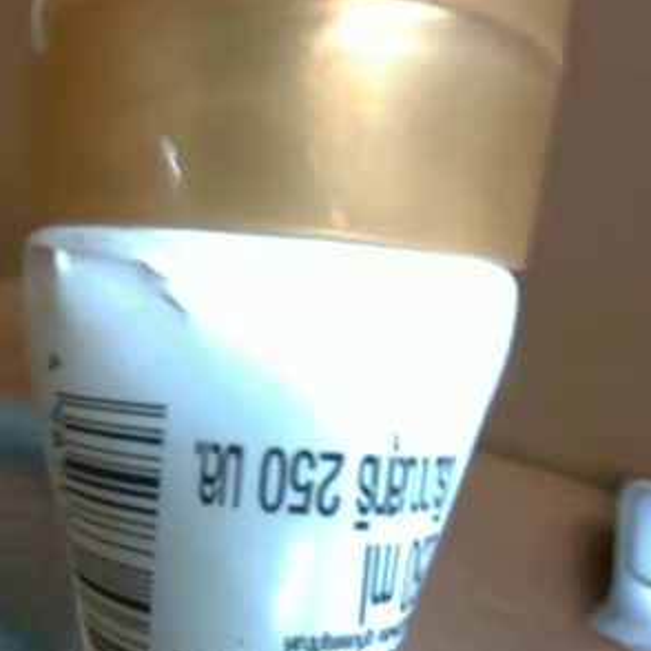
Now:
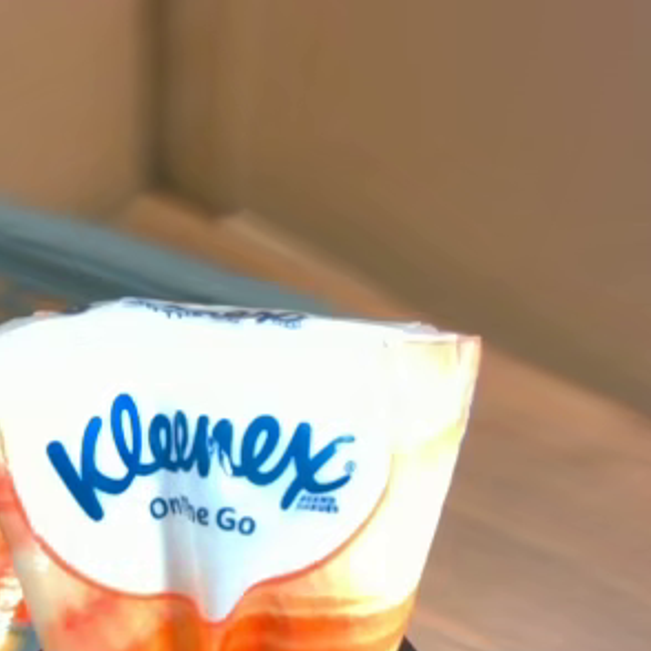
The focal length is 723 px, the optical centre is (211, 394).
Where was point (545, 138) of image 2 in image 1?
hidden
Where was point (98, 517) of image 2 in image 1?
out of view
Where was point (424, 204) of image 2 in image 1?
hidden
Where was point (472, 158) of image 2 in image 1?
hidden
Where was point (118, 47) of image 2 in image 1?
out of view
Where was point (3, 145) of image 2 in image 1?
out of view
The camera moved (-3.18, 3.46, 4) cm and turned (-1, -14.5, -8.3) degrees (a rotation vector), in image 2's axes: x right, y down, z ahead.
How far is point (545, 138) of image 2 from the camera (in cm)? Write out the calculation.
Match in image 1: hidden, so can't triangulate
Depth by eye ~ 50.6 cm
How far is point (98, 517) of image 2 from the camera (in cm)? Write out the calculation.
Match in image 1: out of view, so can't triangulate
Depth by eye ~ 6.4 cm
